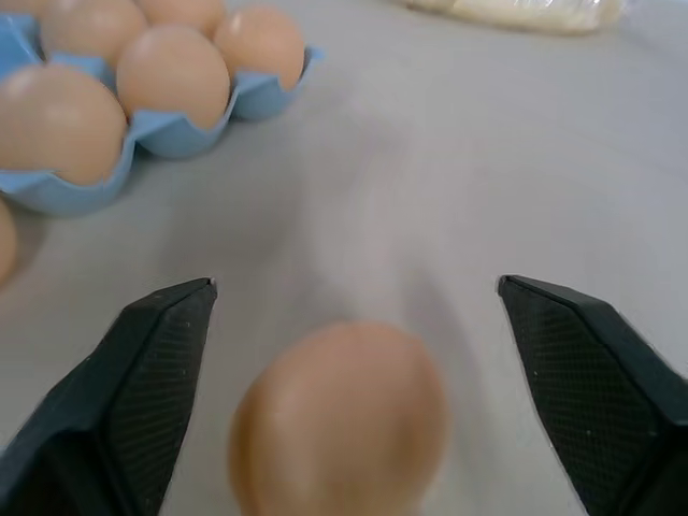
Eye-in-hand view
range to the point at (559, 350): 8 centimeters
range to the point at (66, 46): 18 centimeters
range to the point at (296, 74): 20 centimeters
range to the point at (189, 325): 8 centimeters
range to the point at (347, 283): 15 centimeters
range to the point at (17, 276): 14 centimeters
